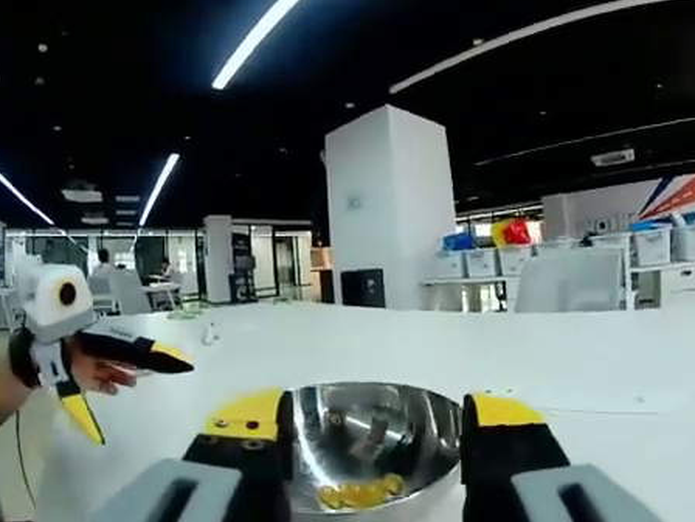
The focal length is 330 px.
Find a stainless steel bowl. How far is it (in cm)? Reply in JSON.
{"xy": [362, 434], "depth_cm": 25.6}
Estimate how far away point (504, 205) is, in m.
6.267
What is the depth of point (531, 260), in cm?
125.3
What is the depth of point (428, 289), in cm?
312.4
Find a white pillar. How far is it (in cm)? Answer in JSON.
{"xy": [388, 174], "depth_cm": 313.6}
